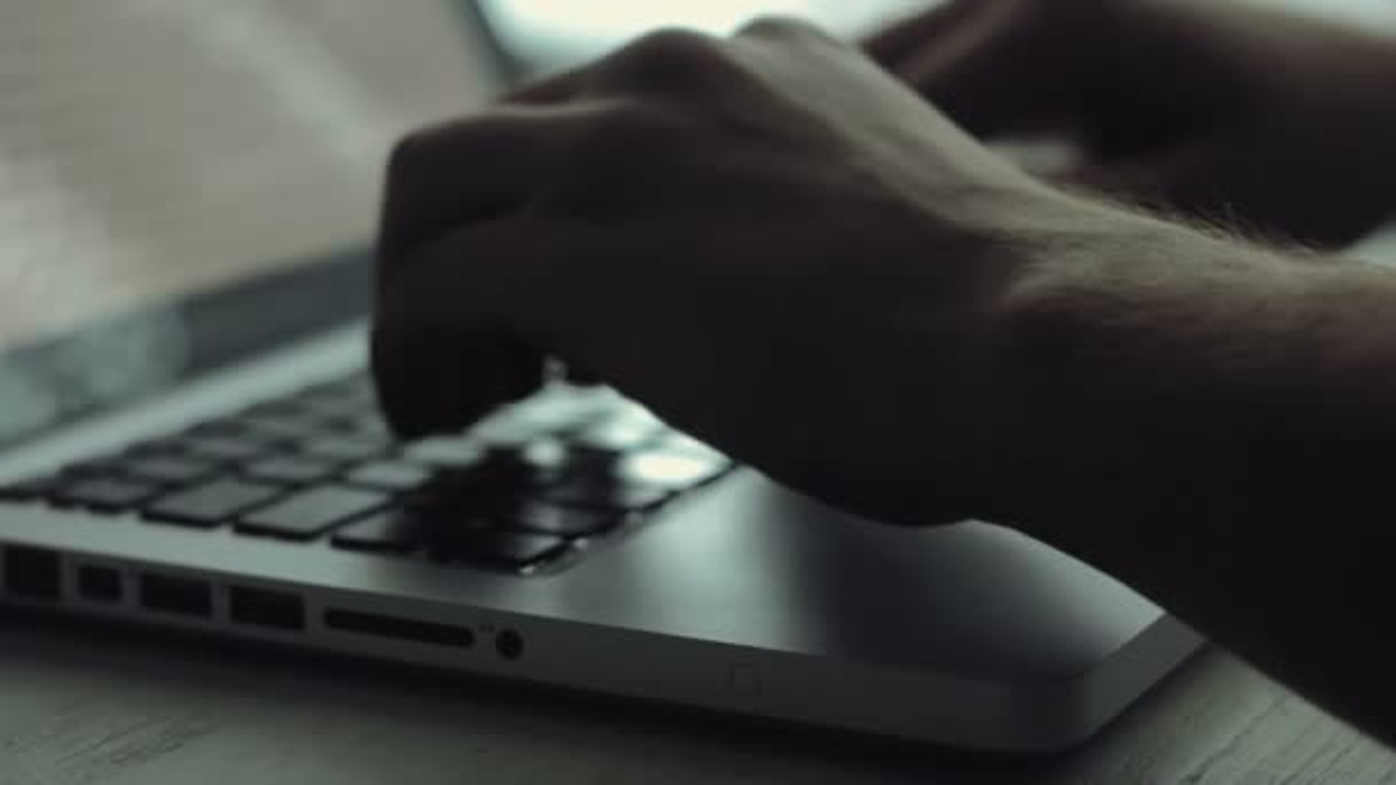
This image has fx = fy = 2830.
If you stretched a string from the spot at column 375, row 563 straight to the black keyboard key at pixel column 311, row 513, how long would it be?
26 mm

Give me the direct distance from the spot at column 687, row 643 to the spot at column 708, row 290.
61 mm

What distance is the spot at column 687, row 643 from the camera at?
388 mm

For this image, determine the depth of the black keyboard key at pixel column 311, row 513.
444 mm

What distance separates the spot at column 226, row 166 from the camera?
603 mm

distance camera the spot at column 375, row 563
422 mm

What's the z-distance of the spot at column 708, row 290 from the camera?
423 mm

